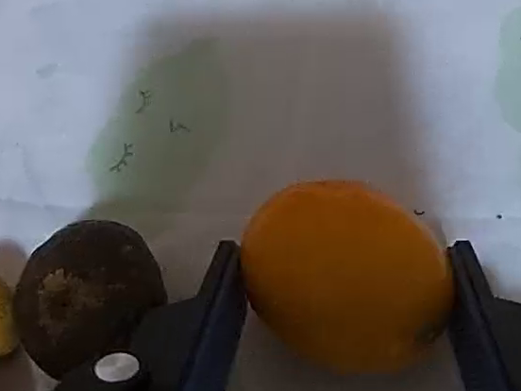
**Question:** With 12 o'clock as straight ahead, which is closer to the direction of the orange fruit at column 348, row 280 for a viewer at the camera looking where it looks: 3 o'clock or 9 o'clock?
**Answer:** 3 o'clock

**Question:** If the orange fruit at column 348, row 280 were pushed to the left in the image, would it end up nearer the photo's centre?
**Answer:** yes

